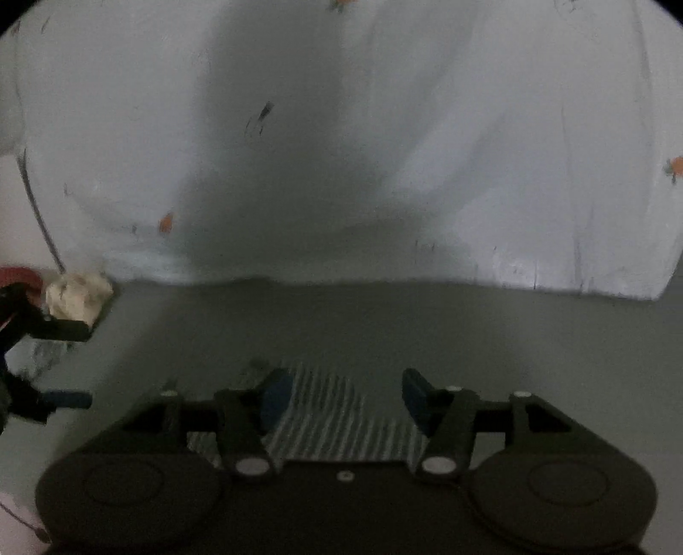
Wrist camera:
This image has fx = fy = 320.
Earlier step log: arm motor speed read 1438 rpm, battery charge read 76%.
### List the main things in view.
Gripper, striped cloth, grey surface, pale hanging sheet, part of another dark device

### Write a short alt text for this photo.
A dark gripper faces a striped cloth on a grey surface, with a pale patterned sheet hanging behind it.

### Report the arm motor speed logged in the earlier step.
1438 rpm

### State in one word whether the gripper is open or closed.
Open

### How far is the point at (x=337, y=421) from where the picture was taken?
approx. 11.8 inches

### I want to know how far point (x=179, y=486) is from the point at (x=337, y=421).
approx. 10.6 inches

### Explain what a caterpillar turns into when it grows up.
A caterpillar turns into a butterfly or a moth.

